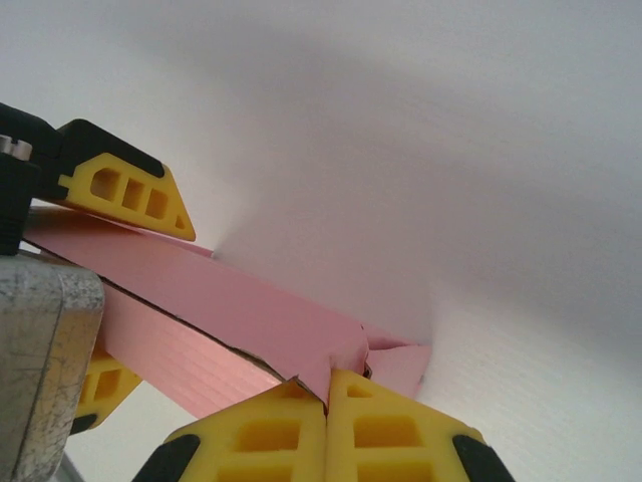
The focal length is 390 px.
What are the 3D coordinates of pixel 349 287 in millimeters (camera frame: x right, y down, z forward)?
(15, 26, 217)

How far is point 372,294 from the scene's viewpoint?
8.28 inches

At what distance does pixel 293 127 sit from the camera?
255 millimetres

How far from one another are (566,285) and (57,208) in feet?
0.72

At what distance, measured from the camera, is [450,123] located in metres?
0.21

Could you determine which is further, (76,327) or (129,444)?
(129,444)

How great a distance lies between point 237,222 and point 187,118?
0.10m

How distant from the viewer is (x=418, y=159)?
0.21 m

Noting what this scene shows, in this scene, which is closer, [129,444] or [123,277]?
[123,277]

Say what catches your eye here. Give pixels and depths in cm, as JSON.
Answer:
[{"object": "box", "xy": [251, 320], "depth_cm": 11.8}]

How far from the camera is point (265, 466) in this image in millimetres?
57

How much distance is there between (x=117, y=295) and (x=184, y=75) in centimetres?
24.2

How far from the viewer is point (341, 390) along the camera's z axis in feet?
0.27

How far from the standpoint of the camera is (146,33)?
34.4 centimetres

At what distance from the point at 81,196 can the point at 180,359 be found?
0.06m

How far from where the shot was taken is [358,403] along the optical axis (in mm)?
75

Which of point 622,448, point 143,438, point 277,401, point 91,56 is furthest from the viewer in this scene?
point 91,56

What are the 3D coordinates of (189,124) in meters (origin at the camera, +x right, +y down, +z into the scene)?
(-0.102, -0.089, 0.298)
